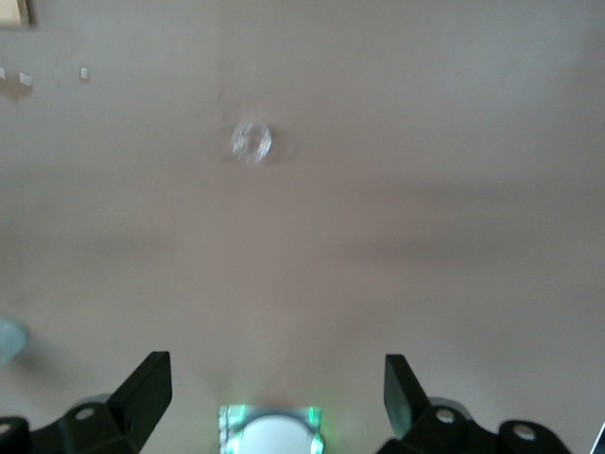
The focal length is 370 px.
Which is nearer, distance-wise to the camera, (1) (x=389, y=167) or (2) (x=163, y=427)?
(1) (x=389, y=167)

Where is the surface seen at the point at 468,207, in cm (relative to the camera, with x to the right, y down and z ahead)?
(25.4, -3.3, 56.5)

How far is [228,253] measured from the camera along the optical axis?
58.2 cm

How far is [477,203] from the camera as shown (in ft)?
1.85

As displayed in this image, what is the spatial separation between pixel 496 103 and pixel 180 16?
17.48 inches

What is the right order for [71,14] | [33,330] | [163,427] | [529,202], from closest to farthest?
[71,14]
[529,202]
[33,330]
[163,427]

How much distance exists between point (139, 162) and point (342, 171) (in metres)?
0.30

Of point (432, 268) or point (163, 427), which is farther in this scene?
point (163, 427)

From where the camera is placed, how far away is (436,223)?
57.3cm

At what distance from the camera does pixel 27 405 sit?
2.220 feet

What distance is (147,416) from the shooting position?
0.13 m

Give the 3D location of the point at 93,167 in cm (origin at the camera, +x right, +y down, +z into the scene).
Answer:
(-30.8, -8.8, 52.9)

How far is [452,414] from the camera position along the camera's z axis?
4.04 inches

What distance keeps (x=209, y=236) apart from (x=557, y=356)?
663 mm

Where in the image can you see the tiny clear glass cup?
(252, 142)

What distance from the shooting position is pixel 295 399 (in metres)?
0.69

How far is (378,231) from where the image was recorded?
575mm

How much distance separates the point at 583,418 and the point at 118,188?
96.1 cm
